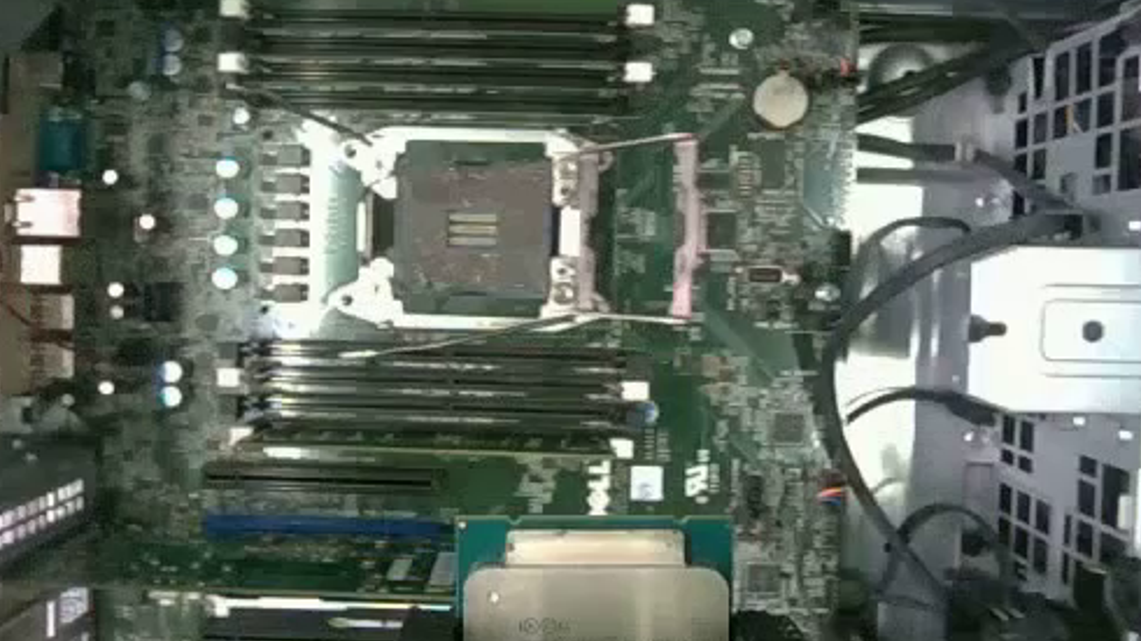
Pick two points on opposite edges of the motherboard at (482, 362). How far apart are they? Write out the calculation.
Physical size ≈ 27.6 cm
Edges: (73, 362), (811, 362)
Size in the image = 811 - 73 = 738 px
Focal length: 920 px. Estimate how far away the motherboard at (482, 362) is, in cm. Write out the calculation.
Depth = focal length * physical size / size in the image = 920 * 27.6 / 738 = 34.4 cm
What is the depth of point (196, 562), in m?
0.343
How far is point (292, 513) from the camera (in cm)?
35.2
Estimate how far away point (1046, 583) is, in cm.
33.0
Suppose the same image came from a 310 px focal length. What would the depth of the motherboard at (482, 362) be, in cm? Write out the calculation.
Depth = focal length * physical size / size in the image = 310 * 27.6 / 738 = 11.6 cm
